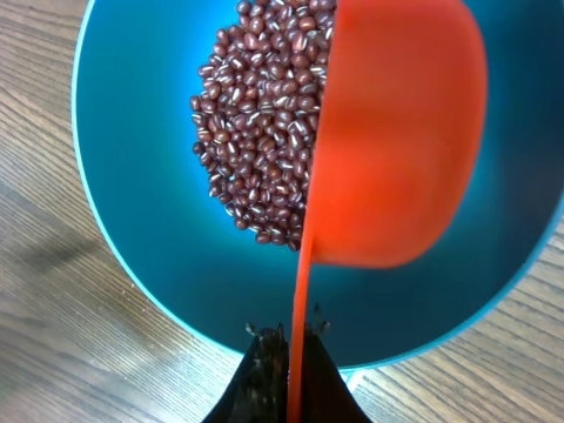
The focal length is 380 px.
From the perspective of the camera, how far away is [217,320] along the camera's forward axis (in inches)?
6.00

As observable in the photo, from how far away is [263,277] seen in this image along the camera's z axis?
18.1cm

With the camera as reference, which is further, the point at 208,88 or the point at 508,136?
the point at 208,88

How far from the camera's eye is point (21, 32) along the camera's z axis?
0.272 m

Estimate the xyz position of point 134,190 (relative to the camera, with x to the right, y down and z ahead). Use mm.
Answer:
(-62, -9, 163)

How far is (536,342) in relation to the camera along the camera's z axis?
0.664 ft

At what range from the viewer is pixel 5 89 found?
0.286m

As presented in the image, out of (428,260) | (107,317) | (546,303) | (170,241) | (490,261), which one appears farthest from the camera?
(107,317)

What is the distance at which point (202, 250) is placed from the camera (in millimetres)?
179

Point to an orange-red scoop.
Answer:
(395, 140)

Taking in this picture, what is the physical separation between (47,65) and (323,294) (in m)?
0.251

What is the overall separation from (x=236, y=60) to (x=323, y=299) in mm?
112

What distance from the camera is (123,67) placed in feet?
0.502

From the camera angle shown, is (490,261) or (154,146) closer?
(490,261)

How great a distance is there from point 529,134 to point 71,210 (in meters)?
0.292

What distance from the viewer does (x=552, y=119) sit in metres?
0.105

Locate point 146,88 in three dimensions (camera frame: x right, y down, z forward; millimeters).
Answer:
(-58, -53, 166)

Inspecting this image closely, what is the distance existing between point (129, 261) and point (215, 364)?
5.96 inches
